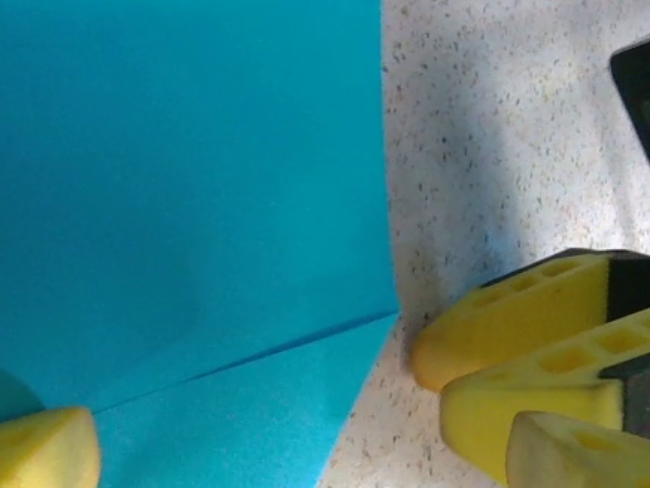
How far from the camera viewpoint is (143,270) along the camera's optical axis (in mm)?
107

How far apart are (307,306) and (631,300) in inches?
3.91

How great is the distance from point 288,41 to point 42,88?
0.061m

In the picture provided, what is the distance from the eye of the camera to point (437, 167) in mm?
187

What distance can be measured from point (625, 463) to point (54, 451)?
7.5 centimetres

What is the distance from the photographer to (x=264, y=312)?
0.131 m

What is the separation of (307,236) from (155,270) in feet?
0.142

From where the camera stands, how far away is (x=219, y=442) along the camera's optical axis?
12.2cm

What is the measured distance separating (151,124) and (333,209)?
0.055 metres

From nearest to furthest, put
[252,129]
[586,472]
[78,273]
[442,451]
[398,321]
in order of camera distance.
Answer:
[586,472] → [78,273] → [252,129] → [398,321] → [442,451]

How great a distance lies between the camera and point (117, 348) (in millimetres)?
103

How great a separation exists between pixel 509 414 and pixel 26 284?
0.096m

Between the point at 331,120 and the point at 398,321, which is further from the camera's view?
the point at 398,321

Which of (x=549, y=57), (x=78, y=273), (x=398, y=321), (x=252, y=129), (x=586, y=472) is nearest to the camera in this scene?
(x=586, y=472)

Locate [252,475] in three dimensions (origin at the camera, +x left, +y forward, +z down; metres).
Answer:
(0.016, 0.130, 0.051)

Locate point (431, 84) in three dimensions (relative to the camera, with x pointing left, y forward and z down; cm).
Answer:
(-3.3, 18.3, -5.0)

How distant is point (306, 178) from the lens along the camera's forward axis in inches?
5.51

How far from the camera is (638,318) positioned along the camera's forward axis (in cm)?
13.2

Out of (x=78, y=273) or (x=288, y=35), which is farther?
(x=288, y=35)

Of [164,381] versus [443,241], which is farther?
[443,241]

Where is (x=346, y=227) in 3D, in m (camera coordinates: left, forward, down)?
(-0.005, 0.152, -0.004)

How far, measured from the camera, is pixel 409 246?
17.6cm

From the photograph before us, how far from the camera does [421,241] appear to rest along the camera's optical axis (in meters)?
0.181
